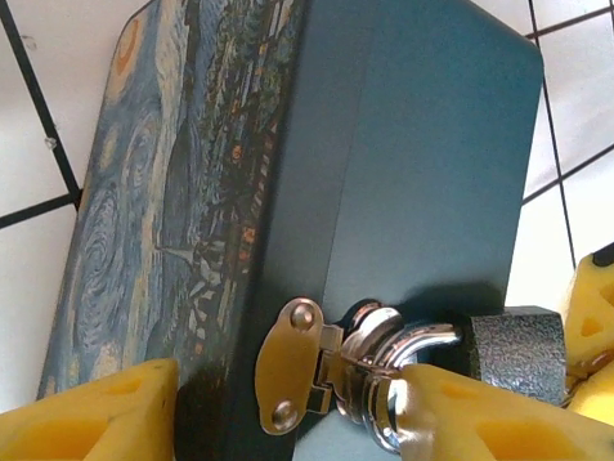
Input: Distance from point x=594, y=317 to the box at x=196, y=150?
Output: ~0.108 meters
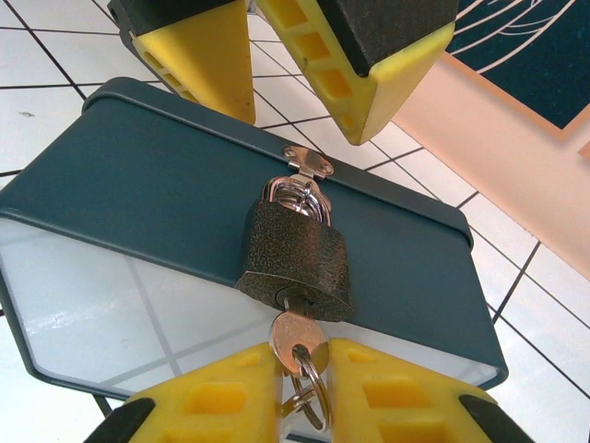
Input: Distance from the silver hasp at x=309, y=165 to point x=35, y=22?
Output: ~0.411 meters
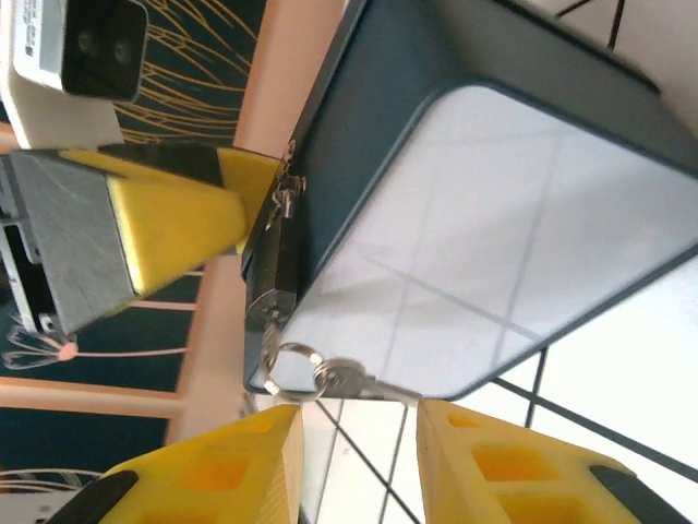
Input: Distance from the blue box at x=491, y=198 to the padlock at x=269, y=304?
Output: ~0.070 meters
